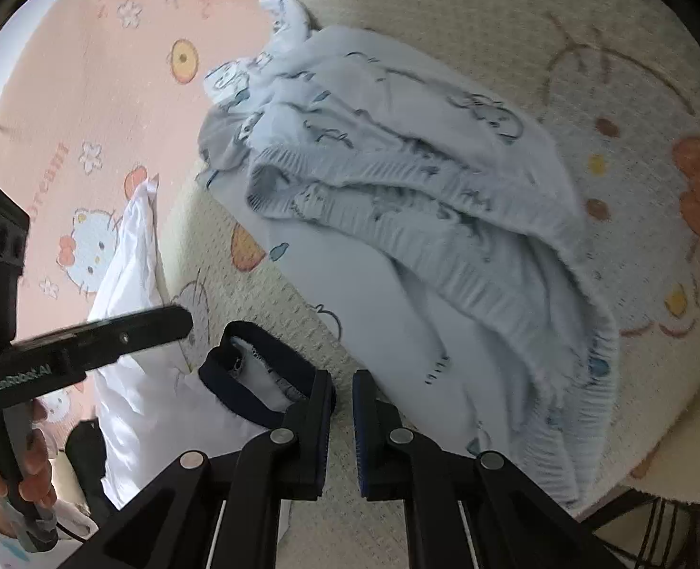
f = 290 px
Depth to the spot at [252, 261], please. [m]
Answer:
0.18 m
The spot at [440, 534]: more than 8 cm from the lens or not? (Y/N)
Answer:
N
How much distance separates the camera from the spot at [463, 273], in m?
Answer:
0.10 m
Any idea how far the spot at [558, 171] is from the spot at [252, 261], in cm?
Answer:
18 cm
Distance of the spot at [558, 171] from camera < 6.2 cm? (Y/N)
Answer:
N
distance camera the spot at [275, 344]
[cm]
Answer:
15 cm
